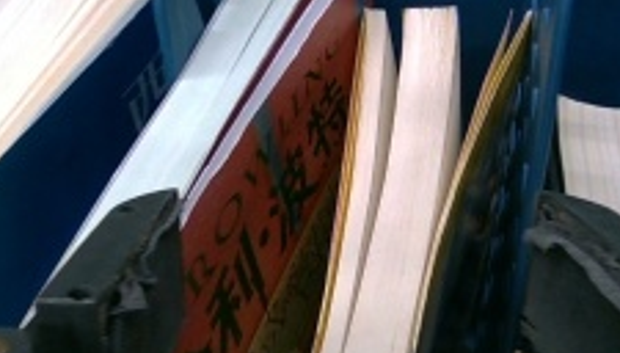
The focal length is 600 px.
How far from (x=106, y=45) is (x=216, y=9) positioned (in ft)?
0.097

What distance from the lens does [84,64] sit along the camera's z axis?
5.85 inches

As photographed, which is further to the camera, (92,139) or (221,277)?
(92,139)

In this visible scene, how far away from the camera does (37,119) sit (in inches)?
5.38

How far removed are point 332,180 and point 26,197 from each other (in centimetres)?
8.4

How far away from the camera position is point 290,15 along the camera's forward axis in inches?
5.96

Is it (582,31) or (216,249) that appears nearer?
(216,249)

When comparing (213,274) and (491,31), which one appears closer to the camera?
(213,274)

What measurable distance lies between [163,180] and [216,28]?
50 mm

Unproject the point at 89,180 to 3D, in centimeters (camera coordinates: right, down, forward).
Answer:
(-6.0, 0.1, 16.1)

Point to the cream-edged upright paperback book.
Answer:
[381, 277]

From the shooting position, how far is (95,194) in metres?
0.165

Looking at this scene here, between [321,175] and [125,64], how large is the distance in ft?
0.204

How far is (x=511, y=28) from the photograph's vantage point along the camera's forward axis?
0.207m

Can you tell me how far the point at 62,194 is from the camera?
15.1 centimetres

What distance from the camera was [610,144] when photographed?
152mm

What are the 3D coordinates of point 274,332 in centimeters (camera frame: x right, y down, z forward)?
(-1.0, 4.2, 15.9)

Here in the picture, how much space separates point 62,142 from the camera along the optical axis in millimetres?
147
